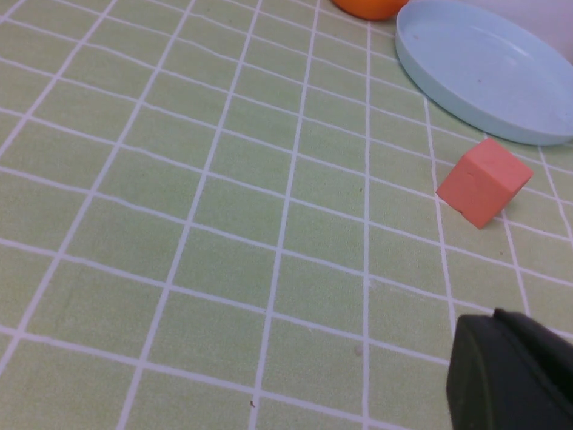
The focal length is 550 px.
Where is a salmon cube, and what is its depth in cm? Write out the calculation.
Pixel: (485, 182)
Endpoints: (459, 212), (509, 151)
Apparent size = √((509 − 459)² + (212 − 151)²) = 79 px
True size ≈ 4.4 cm
Depth = focal length × true size ÷ apparent size = 550 × 4.4 ÷ 79 = 30.6 cm
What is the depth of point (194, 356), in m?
0.217
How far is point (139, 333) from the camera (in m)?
0.216
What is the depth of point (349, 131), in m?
0.350
